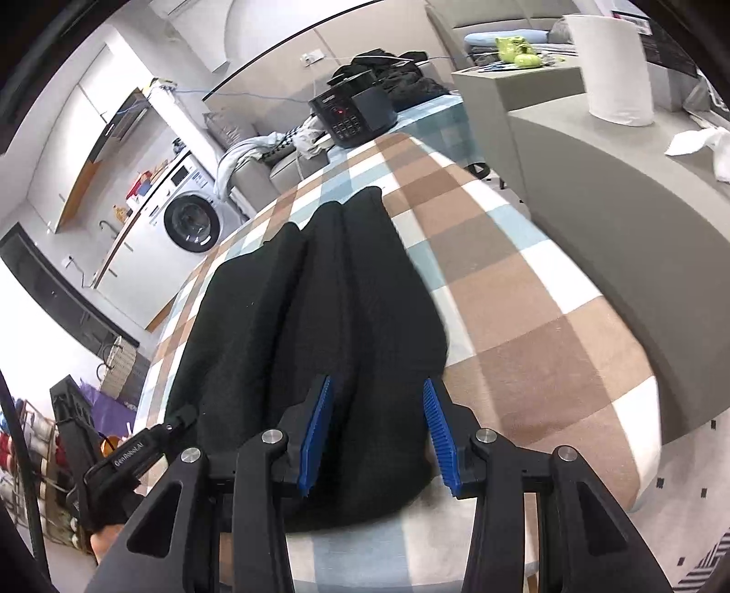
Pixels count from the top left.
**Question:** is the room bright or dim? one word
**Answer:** bright

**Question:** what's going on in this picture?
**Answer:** a gripper with blue-padded jaws is over a table with a checked cloth and a dark piece of clothing laid on it, in a room with sofas and a kitchen area behind.

**Question:** Depth to the point at (486, 444), please.
**Answer:** 2.8 inches

**Question:** How far is the point at (576, 252) from where the picture was taken?
**Answer:** 10.6 inches

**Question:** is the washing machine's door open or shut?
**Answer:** it looks shut

